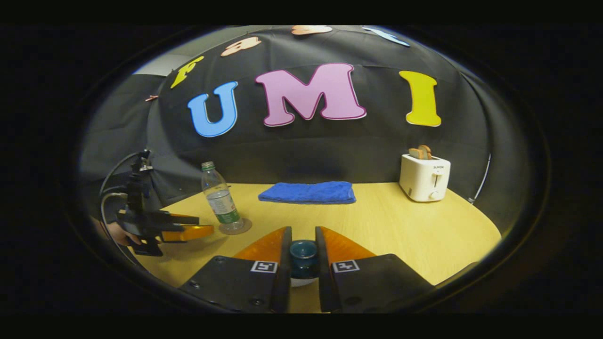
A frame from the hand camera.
For this image, determine the depth of the teacup lid at (303, 250).
10.4 cm
What's the camera's distance to the spot at (365, 131)?
43.0 cm
Which is the closer of the two, the spot at (268, 269) or the spot at (356, 105)?
the spot at (268, 269)
what is distance of the spot at (340, 240) to the camera
10.9 cm
What's the range from the camera to the spot at (260, 81)?
37.6 cm
